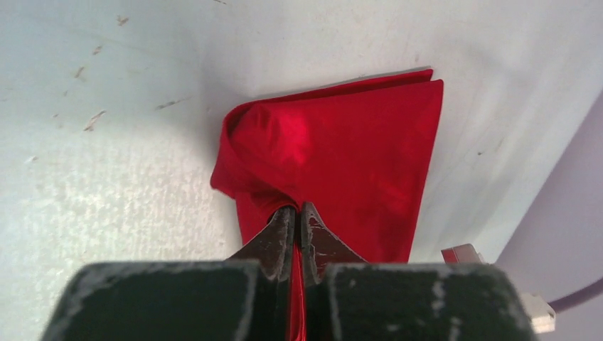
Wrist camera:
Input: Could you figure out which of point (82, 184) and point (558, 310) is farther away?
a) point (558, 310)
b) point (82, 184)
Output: a
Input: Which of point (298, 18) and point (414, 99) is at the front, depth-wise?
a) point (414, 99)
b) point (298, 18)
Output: b
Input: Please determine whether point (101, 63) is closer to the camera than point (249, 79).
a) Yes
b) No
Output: a
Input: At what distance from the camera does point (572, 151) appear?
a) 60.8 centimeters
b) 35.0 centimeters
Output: a
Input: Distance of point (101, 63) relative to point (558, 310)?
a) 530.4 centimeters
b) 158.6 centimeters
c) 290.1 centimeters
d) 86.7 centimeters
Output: d
